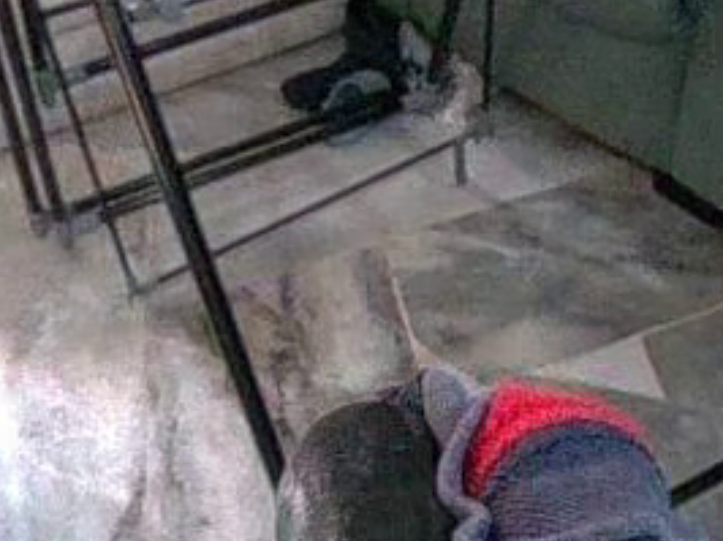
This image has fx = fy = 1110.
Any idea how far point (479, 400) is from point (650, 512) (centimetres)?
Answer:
About 1.7 centimetres.
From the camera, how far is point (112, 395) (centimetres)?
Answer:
About 111.2 centimetres.
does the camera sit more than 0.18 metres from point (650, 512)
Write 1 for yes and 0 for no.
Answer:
0
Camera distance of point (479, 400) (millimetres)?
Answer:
About 84 millimetres.
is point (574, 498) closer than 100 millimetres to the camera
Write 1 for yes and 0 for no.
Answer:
1
